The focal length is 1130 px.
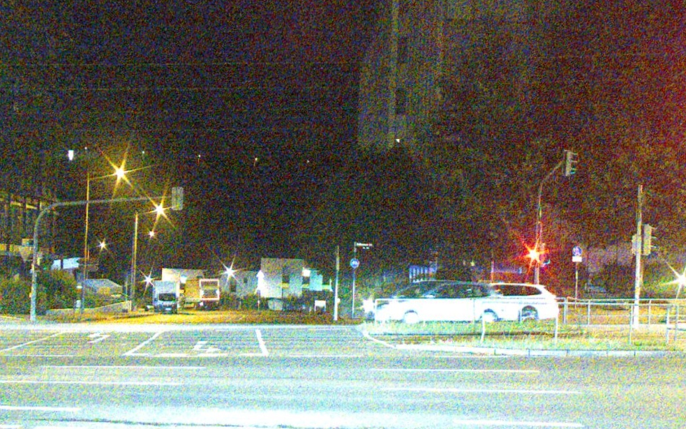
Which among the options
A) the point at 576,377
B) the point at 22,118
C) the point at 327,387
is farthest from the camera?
the point at 22,118

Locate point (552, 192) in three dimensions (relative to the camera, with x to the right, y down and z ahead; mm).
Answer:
(9671, -969, 52402)

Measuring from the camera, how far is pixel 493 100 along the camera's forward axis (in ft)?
172

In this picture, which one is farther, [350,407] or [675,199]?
[675,199]

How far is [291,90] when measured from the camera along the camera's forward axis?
102 feet

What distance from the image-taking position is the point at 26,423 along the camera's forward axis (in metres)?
12.1

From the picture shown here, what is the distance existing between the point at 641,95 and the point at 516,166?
7.41 metres

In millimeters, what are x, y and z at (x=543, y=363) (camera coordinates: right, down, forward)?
(3836, 2704, 21461)

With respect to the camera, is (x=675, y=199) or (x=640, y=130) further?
(x=675, y=199)

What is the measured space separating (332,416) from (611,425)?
10.8ft

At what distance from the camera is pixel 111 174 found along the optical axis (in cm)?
6808

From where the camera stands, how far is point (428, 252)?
2340 inches

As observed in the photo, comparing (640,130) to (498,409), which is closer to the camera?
(498,409)

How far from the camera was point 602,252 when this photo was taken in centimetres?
6268

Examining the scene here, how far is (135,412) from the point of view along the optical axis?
43.7 feet

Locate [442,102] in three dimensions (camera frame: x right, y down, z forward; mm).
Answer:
(5585, -6006, 63804)

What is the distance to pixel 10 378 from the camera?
17.7m

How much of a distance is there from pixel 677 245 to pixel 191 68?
38285 mm

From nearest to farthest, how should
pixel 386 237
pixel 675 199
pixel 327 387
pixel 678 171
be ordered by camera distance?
pixel 327 387 → pixel 678 171 → pixel 386 237 → pixel 675 199

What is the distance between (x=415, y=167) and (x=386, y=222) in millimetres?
3883

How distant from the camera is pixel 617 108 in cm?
5347

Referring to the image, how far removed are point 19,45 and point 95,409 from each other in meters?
57.5

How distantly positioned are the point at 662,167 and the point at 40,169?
40920 millimetres
